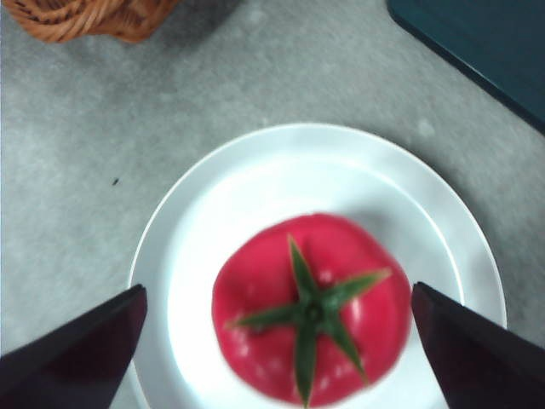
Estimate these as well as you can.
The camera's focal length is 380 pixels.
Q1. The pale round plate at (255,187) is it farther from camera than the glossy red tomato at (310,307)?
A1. yes

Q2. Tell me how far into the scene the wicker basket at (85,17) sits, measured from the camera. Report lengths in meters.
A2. 0.20 m

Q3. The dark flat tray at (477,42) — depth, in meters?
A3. 0.20 m

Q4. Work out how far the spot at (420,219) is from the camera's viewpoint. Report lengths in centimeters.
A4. 19 cm

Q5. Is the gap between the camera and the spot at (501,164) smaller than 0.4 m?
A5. yes

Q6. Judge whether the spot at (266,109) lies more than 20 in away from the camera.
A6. no

